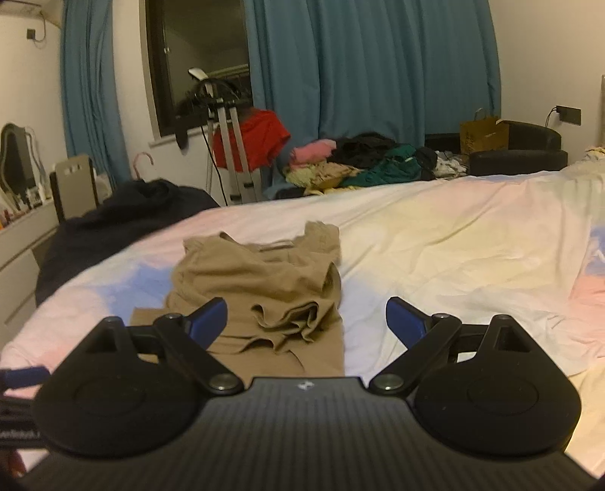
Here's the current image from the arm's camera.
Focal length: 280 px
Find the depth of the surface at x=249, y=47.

Close to 50.6 in.

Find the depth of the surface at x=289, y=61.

Close to 52.6 in.

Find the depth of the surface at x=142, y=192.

Close to 22.5 in.

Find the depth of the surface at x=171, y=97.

Close to 63.6 in.

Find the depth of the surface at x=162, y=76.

Close to 59.9 in.

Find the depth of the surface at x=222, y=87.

Close to 42.9 in.

